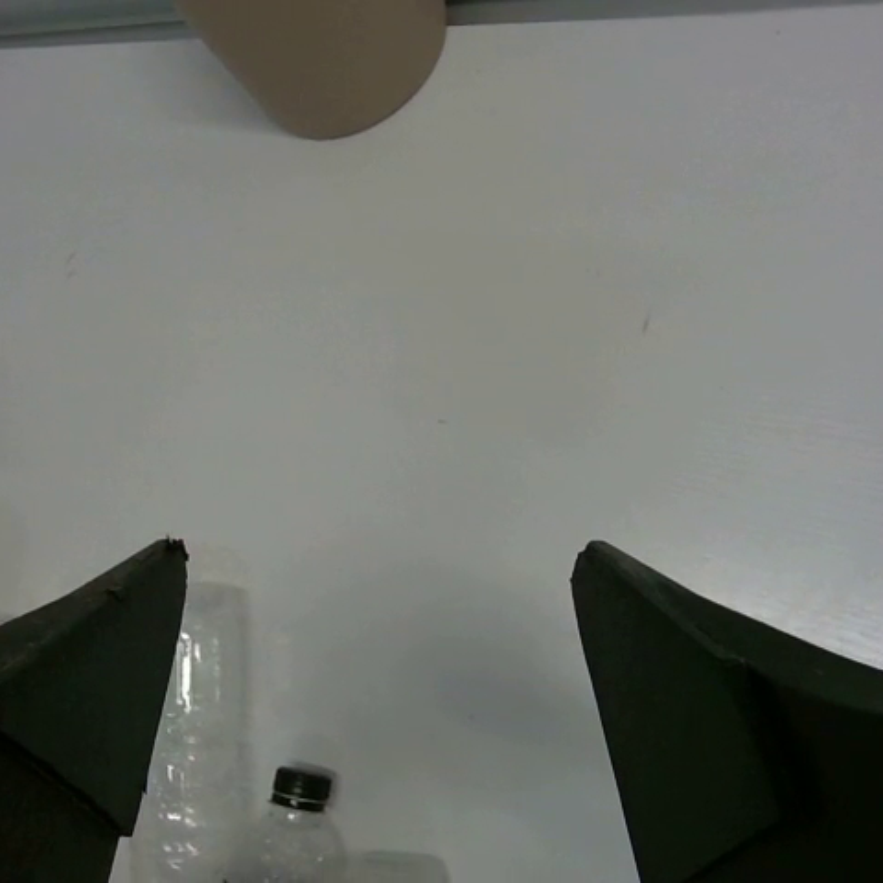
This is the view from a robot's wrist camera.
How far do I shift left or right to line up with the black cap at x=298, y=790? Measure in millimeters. left: 48 mm
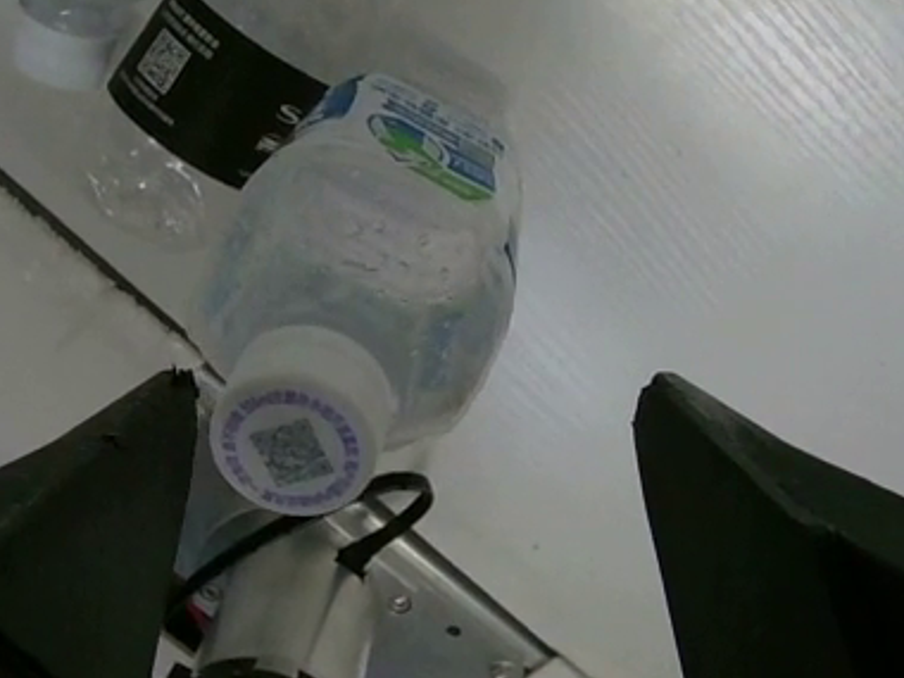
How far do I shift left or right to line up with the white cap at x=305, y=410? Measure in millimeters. left: 18 mm
